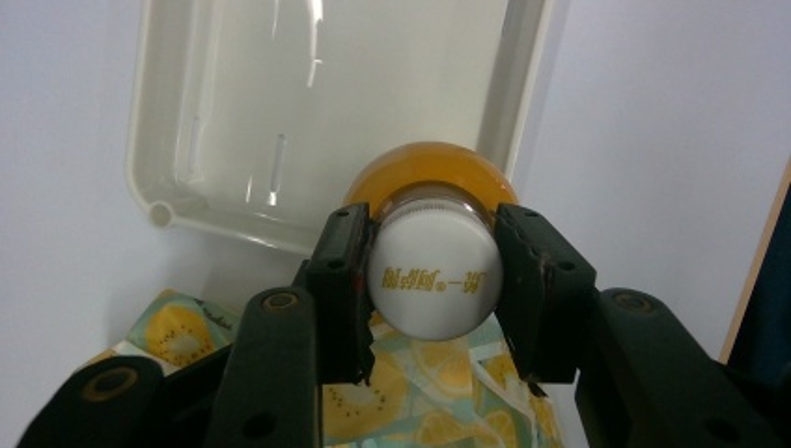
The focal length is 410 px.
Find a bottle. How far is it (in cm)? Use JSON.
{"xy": [431, 189], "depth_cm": 11.2}
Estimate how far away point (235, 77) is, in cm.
24.4
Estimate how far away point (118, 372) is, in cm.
5.9
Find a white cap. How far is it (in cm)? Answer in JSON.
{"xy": [435, 266], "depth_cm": 9.1}
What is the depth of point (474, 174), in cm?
12.2
